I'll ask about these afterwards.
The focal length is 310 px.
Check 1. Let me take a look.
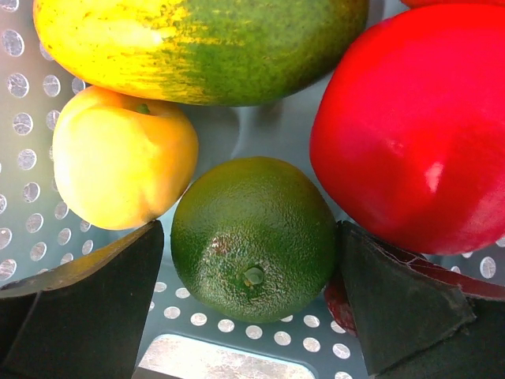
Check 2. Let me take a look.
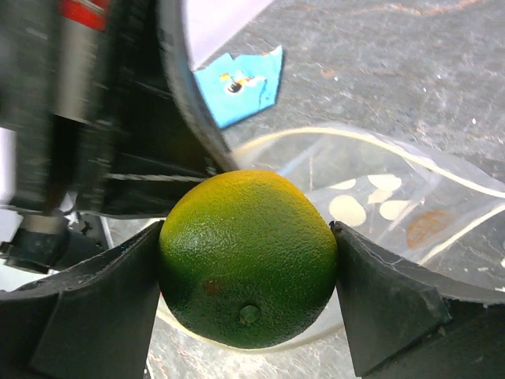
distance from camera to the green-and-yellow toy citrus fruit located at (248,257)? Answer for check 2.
4.1in
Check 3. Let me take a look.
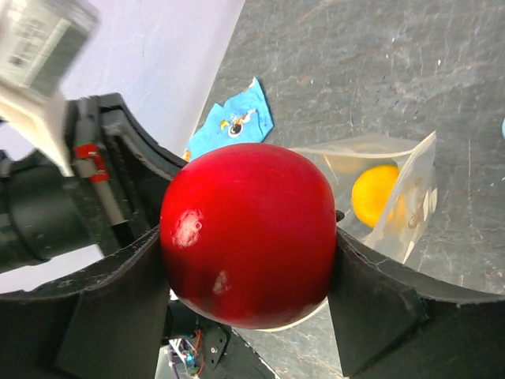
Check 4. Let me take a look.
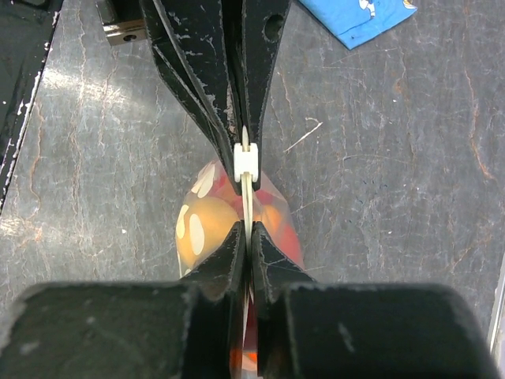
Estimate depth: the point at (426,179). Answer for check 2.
13.2in
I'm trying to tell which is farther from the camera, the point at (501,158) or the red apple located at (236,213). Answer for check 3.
The point at (501,158)
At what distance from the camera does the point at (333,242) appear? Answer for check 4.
16.6in
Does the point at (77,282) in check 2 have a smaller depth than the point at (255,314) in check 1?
Yes
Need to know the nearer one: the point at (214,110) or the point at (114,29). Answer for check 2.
The point at (114,29)
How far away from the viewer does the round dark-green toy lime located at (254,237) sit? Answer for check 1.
4.5in
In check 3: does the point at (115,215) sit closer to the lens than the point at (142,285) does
No
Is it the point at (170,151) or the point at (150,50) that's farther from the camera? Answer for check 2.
The point at (170,151)
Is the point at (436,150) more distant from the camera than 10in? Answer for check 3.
Yes
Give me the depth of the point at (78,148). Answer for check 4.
13.4in
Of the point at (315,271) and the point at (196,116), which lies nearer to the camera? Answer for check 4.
The point at (196,116)
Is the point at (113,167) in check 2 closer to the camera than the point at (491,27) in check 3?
Yes
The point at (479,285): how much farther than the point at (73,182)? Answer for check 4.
5.7in
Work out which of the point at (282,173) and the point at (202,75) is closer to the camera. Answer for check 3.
The point at (282,173)
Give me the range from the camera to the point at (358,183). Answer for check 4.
16.9in
